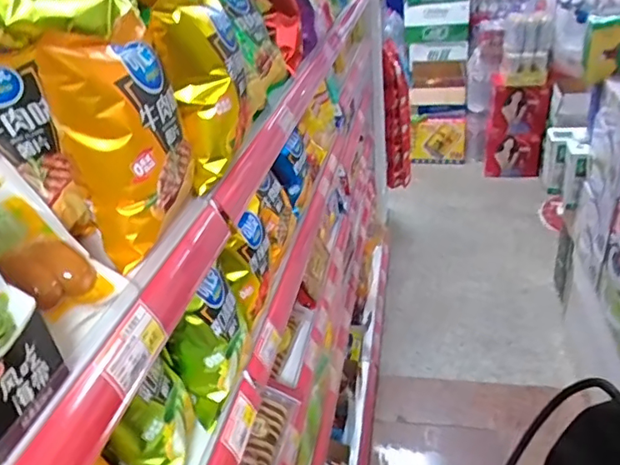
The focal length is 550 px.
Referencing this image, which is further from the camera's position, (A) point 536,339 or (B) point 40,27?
(A) point 536,339

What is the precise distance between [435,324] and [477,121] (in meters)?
1.26

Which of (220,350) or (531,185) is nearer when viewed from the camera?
(220,350)

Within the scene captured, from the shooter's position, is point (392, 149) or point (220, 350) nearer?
point (220, 350)

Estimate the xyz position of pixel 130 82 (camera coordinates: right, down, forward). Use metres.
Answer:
(-0.142, -0.119, 0.437)

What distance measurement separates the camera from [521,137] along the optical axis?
252.7 centimetres

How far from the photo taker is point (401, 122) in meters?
2.17

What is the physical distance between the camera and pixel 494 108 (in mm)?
2624

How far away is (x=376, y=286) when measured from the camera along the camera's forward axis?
2002 millimetres

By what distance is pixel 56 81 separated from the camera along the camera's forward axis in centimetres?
40.6

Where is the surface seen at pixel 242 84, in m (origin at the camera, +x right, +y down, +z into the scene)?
(-0.072, -0.156, 0.583)

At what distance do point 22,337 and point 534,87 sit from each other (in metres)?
2.47

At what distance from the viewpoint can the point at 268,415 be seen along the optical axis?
88.1cm

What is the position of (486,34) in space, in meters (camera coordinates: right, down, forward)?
(0.827, -0.929, 2.587)

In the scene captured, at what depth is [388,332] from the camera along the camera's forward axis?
1.98m

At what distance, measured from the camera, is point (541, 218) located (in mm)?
2472

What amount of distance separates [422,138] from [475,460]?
67.04 inches

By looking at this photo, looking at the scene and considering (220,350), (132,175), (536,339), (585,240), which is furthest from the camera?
(536,339)

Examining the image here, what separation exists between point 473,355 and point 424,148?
1302mm

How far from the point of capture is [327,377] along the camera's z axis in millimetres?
1258

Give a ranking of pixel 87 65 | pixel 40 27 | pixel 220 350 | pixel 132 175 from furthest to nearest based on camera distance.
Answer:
pixel 220 350 → pixel 40 27 → pixel 132 175 → pixel 87 65

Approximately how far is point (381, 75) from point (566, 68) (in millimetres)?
871

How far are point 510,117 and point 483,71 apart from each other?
240 millimetres
